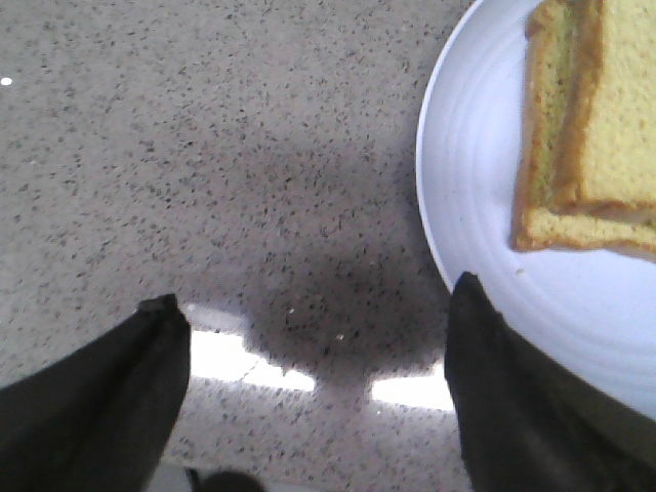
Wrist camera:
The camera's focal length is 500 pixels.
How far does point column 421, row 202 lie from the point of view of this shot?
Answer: around 216 mm
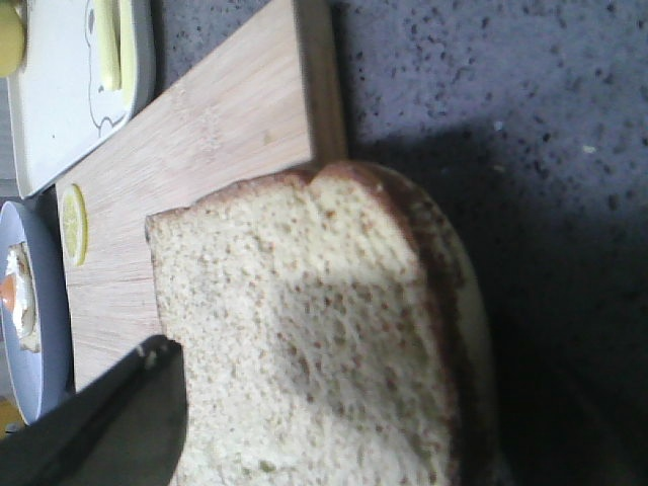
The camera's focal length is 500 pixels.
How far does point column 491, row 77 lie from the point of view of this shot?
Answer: around 128 mm
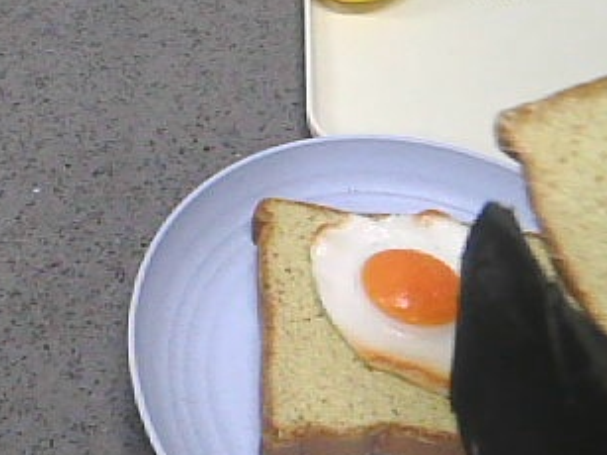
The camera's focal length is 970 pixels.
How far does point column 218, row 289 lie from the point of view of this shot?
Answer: around 402 mm
